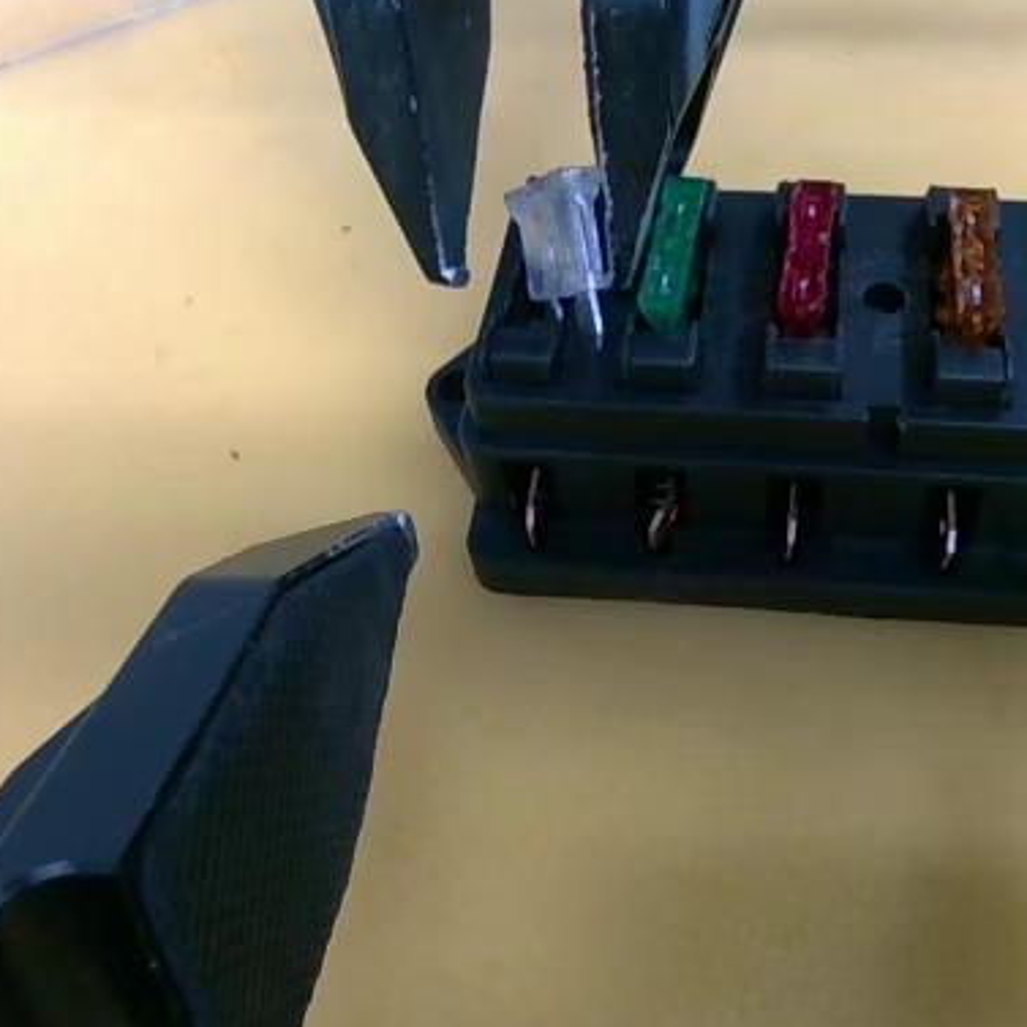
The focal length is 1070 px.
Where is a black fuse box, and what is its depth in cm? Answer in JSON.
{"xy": [875, 467], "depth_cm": 11.5}
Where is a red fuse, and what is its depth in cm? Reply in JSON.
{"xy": [815, 200], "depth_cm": 12.4}
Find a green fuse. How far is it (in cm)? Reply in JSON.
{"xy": [668, 281], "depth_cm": 11.6}
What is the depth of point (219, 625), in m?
0.07
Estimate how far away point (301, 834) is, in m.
0.07
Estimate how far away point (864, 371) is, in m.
0.12
